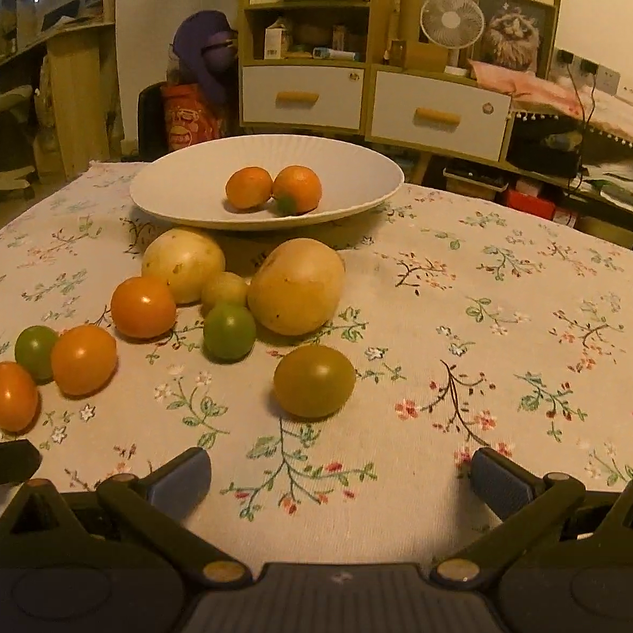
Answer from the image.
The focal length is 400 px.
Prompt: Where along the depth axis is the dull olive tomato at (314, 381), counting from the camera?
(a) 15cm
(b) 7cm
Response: a

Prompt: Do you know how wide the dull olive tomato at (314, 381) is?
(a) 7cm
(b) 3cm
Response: b

